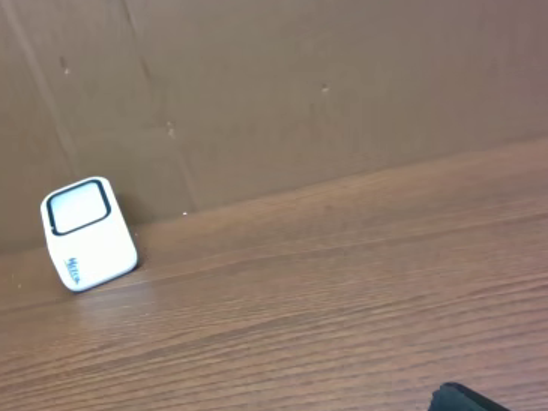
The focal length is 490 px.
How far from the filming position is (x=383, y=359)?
1.124 feet

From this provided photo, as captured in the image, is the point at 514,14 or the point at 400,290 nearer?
the point at 400,290

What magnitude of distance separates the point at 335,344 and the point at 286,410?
67 millimetres

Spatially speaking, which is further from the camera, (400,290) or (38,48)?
(38,48)

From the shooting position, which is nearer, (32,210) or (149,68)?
(149,68)

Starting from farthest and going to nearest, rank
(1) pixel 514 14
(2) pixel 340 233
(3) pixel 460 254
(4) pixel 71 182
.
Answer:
(4) pixel 71 182 → (1) pixel 514 14 → (2) pixel 340 233 → (3) pixel 460 254

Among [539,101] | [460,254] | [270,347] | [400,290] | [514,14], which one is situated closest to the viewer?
[270,347]

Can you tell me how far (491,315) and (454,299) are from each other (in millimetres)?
30

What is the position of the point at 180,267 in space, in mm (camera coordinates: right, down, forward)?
(-102, 68, 522)

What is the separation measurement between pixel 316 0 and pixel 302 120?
5.15 inches

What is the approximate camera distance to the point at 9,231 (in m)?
0.678

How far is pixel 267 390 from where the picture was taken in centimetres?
33.7

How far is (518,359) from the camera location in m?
0.320

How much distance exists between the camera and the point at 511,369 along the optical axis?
0.314 m

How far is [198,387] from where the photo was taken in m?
0.350

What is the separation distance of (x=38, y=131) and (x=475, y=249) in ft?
1.724

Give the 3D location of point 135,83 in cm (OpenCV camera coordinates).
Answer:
(-16.8, -14.9, 58.0)

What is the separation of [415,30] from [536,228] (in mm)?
244

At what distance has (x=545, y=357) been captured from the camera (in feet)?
1.043

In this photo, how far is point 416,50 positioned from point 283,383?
0.394 m

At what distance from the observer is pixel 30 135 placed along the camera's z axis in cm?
61.3

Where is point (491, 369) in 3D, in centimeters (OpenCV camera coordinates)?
(13.1, 10.1, 31.7)

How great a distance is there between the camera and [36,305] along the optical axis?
51.9cm
